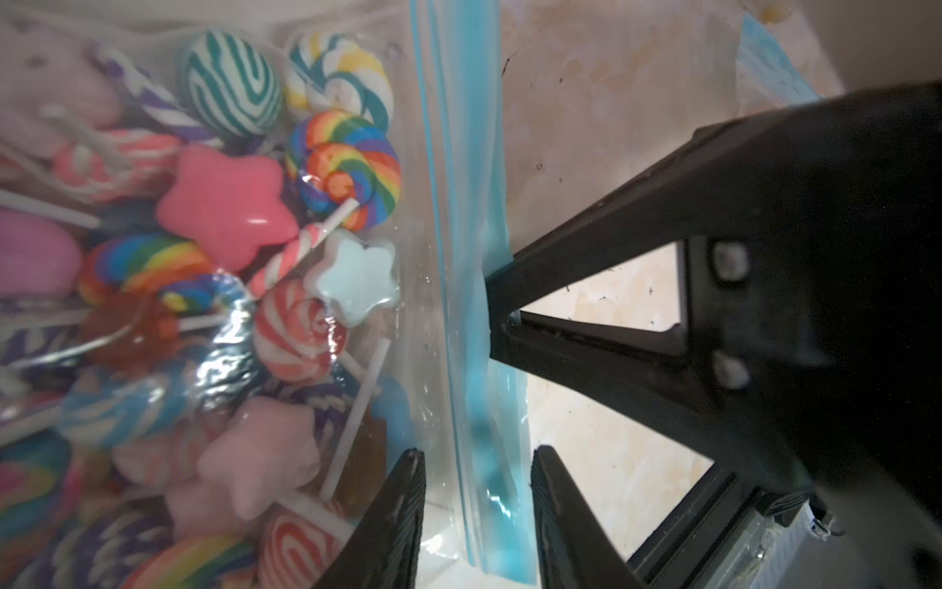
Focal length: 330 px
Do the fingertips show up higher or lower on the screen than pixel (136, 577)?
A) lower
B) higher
B
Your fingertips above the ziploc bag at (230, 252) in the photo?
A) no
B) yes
A
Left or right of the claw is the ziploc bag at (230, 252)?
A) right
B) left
B
